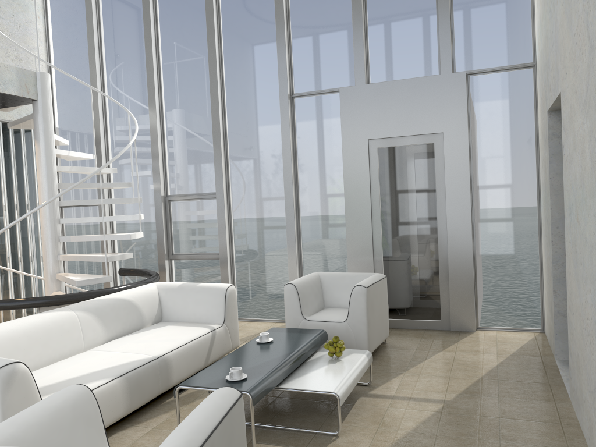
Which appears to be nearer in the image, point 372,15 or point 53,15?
point 372,15

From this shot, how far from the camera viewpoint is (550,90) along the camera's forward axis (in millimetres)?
4062

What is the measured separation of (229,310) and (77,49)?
467 centimetres

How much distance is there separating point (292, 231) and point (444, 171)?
1.84m

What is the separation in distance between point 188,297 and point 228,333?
0.53 metres

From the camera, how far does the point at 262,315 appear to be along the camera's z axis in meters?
6.39

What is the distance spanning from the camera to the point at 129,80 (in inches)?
271

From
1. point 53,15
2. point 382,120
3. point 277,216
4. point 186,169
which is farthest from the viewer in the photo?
point 53,15

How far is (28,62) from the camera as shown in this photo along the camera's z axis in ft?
23.0

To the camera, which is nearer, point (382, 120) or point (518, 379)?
point (518, 379)

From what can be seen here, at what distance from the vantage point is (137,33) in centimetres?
680

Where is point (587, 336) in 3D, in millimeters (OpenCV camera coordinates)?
(1560, 607, 2781)

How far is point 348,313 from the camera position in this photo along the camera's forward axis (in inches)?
180

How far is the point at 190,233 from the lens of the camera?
6.69 metres

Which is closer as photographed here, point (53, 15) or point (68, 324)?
point (68, 324)

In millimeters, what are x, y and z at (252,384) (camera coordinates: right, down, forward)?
(-269, 946, 3036)

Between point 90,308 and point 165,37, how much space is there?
3.96 m

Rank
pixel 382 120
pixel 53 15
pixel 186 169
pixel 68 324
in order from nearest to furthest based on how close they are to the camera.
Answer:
pixel 68 324 < pixel 382 120 < pixel 186 169 < pixel 53 15

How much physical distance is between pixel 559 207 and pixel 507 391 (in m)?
1.62

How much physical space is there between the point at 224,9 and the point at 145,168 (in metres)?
2.27

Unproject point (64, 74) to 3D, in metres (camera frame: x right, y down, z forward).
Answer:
(-3.29, -2.10, 7.27)

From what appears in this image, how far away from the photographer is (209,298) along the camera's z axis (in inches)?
190

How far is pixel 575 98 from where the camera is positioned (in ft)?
9.52
